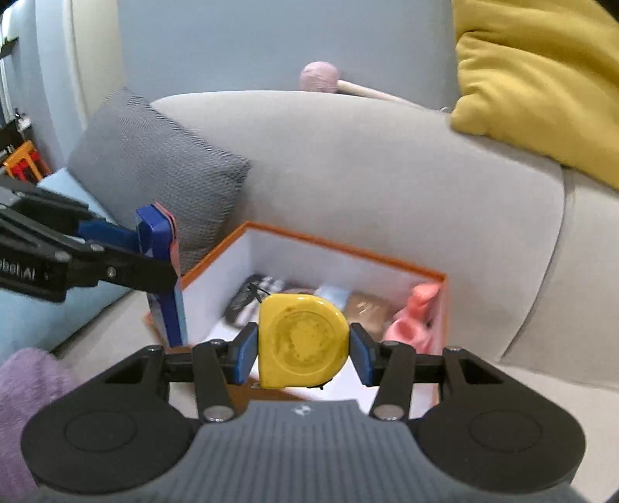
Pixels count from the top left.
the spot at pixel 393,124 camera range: 33.5 cm
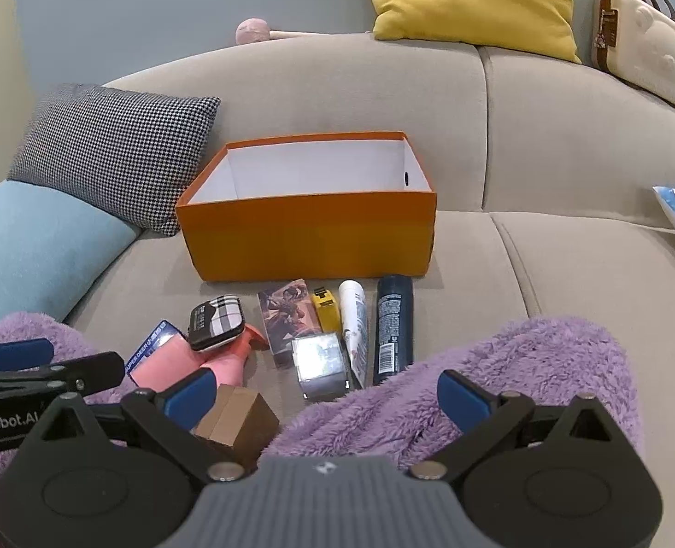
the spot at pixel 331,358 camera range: 34.1 cm
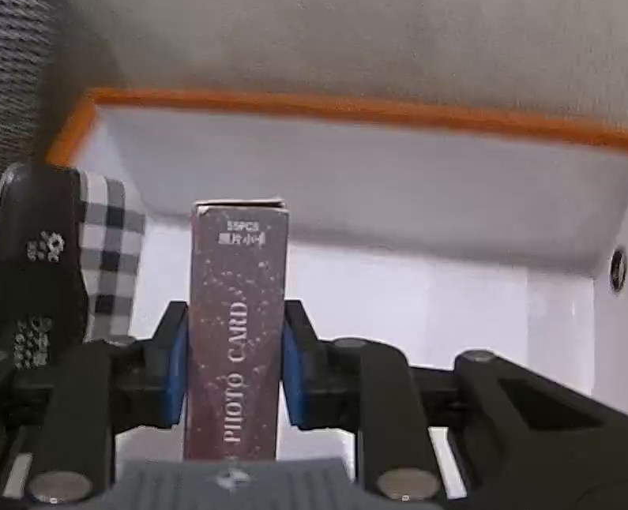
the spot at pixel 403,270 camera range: 36.4 cm
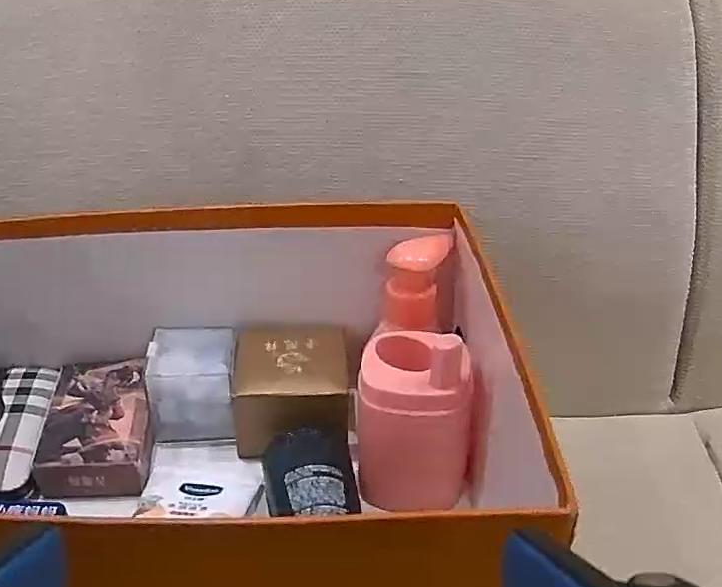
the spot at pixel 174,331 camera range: 40.2 cm
